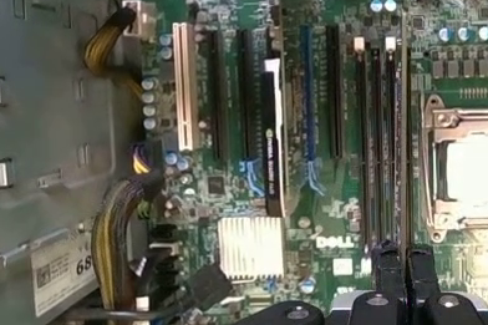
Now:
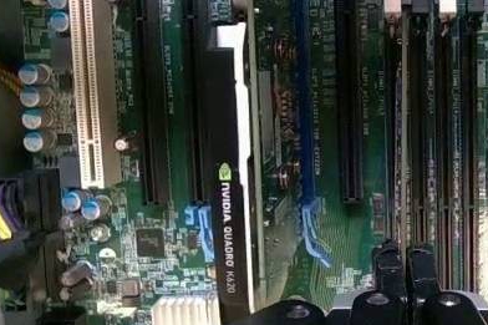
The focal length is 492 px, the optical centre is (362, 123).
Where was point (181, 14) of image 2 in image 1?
[236, 48]
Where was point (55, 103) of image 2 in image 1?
[160, 101]
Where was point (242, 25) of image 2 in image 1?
[278, 59]
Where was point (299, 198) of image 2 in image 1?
[305, 156]
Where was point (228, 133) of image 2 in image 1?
[271, 114]
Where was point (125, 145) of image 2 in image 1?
[204, 125]
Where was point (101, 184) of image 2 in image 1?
[190, 148]
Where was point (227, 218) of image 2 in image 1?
[270, 156]
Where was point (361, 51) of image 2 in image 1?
[343, 69]
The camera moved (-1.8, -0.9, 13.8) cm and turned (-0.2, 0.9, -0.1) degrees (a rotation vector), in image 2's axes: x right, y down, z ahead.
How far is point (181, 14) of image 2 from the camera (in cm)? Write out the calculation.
Same point in image 1: (236, 48)
Lens distortion: small
Corrected for the turn = (236, 48) rotated by (0.2, -0.9, 0.1) degrees = (228, 46)
Parallax in x = 228 − 181 = 47 px
Pixels from centre = 228 − 362 = -134 px
Depth = (focal length × move right − pixels from centre × move ahead) / parallax = (492 × (-1.8) − (-134) × 13.8) / 47 = (-885.6 − (-1849.2)) / 47 = 963.6 / 47 = 20.5 cm
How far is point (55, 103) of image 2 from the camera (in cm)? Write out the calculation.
Same point in image 1: (160, 101)
Lens distortion: small
Corrected for the turn = (160, 101) rotated by (0.2, -0.9, 0.1) degrees = (151, 99)
Parallax in x = 151 − 55 = 96 px
Pixels from centre = 151 − 362 = -211 px
Depth = (focal length × move right − pixels from centre × move ahead) / parallax = (492 × (-1.8) − (-211) × 13.8) / 96 = (-885.6 − (-2911.8)) / 96 = 2026.2 / 96 = 21.1 cm
